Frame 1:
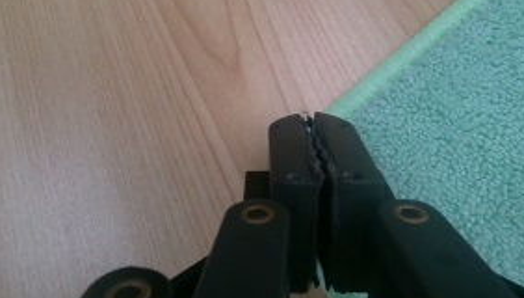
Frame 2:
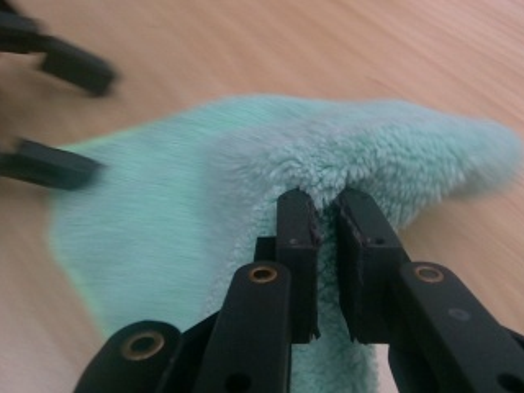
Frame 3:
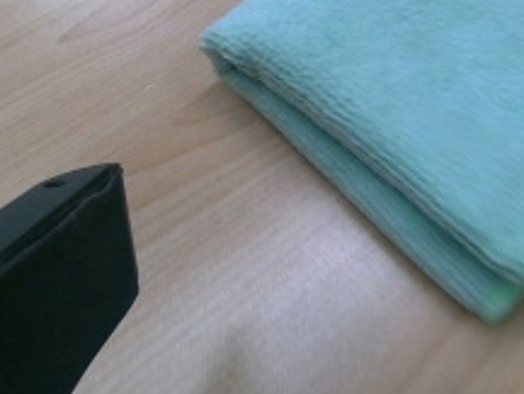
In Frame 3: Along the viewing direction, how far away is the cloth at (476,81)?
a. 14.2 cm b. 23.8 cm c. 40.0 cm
a.
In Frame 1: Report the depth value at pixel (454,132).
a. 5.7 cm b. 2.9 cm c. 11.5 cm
c.
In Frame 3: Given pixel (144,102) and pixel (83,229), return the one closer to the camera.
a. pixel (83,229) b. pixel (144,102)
a.
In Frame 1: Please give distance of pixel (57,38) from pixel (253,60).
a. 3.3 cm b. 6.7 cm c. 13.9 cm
b.
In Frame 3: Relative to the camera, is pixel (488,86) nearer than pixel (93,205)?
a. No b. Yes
a.
